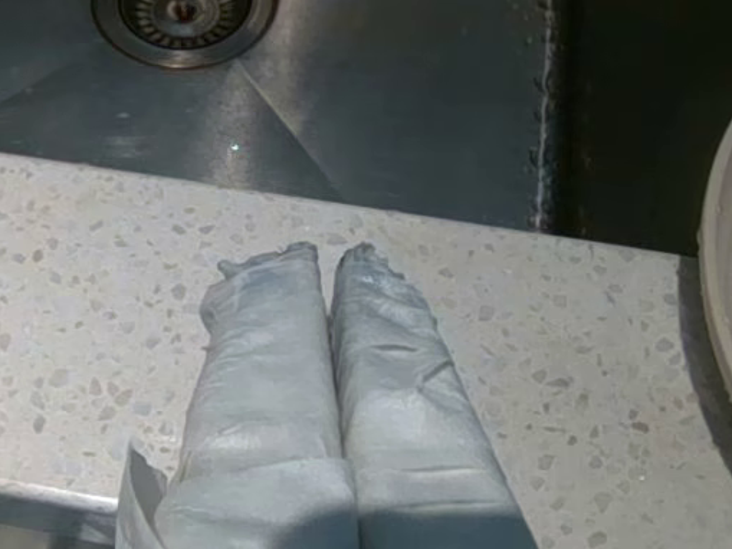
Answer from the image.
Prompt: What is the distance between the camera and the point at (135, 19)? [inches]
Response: About 23.3 in.

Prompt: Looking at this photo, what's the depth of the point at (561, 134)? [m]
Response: About 0.568 m.

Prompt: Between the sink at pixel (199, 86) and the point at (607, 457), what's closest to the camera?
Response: The point at (607, 457).

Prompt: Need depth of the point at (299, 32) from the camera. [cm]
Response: About 59.9 cm.

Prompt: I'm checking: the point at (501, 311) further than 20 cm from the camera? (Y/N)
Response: Y.

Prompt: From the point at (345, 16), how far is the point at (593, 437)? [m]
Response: About 0.420 m.

